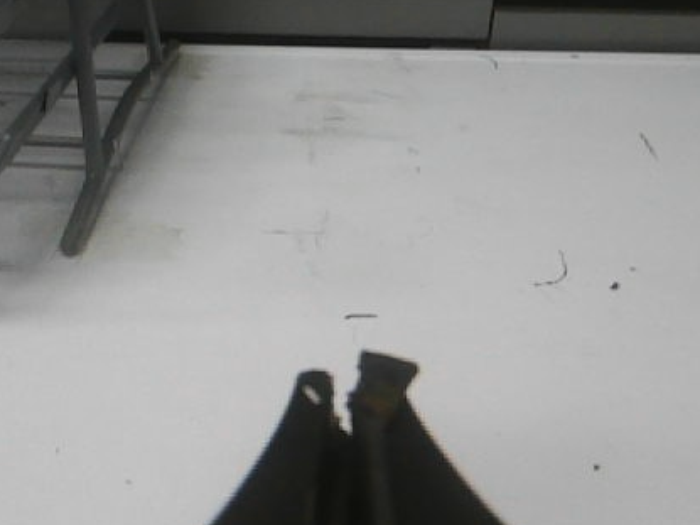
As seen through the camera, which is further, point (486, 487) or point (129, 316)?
point (129, 316)

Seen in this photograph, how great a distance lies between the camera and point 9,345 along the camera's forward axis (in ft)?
1.21

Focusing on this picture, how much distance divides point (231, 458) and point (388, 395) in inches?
9.25

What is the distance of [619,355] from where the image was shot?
1.240ft

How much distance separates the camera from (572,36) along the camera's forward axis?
66.4 centimetres

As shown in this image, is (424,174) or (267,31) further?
(267,31)

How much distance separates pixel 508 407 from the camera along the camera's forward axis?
350 millimetres

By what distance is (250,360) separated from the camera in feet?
1.21

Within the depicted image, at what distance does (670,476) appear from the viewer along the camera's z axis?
32.4cm

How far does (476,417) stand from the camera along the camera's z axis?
34.5 centimetres

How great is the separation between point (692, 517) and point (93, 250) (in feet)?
0.98

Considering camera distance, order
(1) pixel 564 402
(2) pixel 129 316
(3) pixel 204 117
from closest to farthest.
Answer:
(1) pixel 564 402 < (2) pixel 129 316 < (3) pixel 204 117

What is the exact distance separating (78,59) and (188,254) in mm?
122

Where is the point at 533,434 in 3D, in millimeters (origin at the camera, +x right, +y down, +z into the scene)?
(73, 68, 338)

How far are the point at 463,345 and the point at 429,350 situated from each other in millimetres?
16

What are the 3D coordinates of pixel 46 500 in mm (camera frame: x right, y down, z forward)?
(-109, 85, 306)

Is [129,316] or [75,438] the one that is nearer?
[75,438]

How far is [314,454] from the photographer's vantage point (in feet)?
0.29

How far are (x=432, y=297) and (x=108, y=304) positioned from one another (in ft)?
0.51

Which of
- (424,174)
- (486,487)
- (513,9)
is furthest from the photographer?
(513,9)

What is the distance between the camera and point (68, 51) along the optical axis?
482 mm

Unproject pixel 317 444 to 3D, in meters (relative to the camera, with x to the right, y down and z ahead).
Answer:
(-0.003, 0.020, 0.092)

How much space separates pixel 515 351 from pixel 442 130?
0.719 feet
